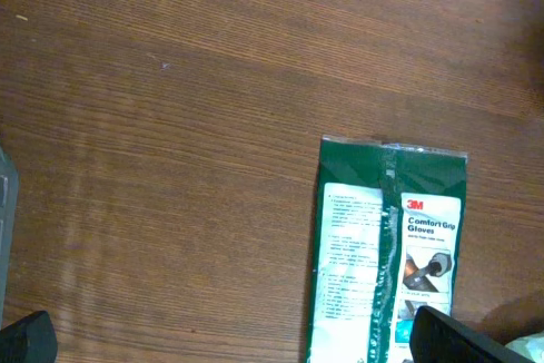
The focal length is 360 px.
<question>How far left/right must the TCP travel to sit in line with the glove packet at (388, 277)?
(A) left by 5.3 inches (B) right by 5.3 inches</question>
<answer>(B) right by 5.3 inches</answer>
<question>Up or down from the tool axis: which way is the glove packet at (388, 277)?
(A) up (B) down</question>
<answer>(B) down</answer>
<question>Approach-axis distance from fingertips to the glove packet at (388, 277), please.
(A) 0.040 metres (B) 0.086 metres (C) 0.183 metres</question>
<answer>(C) 0.183 metres</answer>
